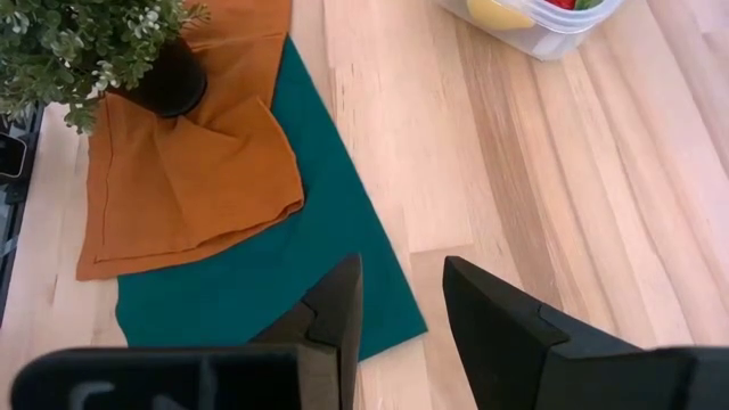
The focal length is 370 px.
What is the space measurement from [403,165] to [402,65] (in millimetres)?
94

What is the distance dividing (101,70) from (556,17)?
0.28 metres

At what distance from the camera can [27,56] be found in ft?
0.67

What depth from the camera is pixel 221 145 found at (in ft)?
1.05

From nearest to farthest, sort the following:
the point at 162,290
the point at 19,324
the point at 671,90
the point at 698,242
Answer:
the point at 698,242
the point at 671,90
the point at 162,290
the point at 19,324

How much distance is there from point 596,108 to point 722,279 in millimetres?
133

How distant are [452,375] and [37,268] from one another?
0.39m

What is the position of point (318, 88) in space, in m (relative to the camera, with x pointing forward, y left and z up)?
(0.330, 0.039, 0.108)

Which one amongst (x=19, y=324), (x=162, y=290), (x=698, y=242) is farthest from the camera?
(x=19, y=324)

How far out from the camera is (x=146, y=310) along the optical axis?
302 millimetres

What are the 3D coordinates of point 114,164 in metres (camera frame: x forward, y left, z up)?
(0.347, 0.234, 0.042)

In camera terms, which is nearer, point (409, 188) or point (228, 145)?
point (409, 188)

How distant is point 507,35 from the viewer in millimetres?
289

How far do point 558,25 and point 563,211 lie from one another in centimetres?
11.9

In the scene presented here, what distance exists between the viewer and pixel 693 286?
0.22 meters

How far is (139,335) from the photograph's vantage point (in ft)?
0.97

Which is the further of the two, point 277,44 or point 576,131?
point 277,44

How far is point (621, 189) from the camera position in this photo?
247mm

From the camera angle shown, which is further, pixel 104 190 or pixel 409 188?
pixel 104 190

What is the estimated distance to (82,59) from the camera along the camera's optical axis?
8.49 inches

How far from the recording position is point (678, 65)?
0.26 m

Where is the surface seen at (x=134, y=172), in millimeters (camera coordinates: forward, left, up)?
(340, 210, 33)

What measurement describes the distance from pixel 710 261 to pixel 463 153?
16.5 centimetres
